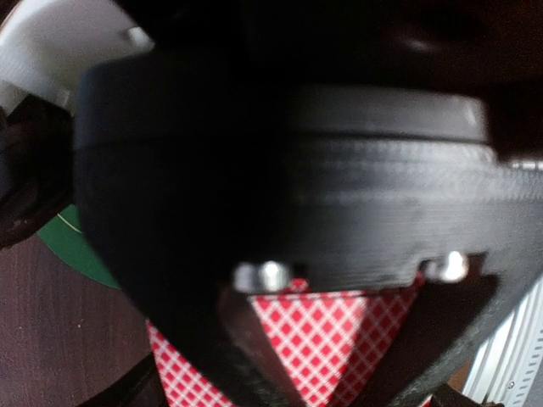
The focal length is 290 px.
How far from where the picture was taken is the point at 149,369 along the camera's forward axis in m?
0.068

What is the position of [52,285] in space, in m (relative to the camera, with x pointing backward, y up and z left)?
(-0.228, -0.077, 0.238)

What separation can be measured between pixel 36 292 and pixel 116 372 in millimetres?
127

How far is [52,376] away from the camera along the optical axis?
0.226m

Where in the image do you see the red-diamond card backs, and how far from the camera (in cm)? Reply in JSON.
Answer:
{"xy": [322, 339], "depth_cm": 6.3}

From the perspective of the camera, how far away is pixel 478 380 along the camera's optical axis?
0.736 ft

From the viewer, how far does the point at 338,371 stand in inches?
2.56

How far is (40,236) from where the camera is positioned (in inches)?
8.95

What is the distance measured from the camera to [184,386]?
6.5 cm

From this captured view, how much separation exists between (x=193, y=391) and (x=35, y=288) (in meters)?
0.296

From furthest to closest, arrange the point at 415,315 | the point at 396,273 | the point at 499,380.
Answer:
the point at 499,380, the point at 415,315, the point at 396,273

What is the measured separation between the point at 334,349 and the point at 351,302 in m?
0.014

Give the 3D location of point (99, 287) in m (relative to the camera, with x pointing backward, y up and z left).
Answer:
(-0.228, -0.072, 0.170)

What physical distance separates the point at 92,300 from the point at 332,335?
26.1 centimetres

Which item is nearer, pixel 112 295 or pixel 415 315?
pixel 415 315

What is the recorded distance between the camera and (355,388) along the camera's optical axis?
67 mm

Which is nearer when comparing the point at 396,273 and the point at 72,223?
the point at 396,273

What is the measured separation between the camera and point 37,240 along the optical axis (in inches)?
9.02
